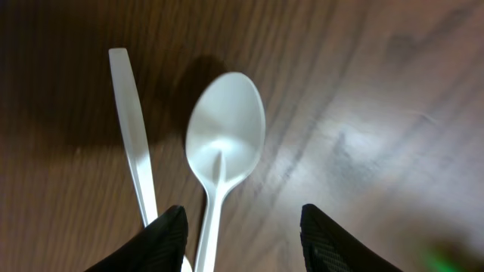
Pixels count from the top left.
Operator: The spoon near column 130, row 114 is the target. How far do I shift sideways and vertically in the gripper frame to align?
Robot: left: 5.5 cm; up: 2.9 cm
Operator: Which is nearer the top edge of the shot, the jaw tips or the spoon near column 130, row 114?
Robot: the spoon near column 130, row 114
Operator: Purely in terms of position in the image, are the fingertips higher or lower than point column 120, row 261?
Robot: higher
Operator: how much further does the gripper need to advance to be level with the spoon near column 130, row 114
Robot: 4.4 cm
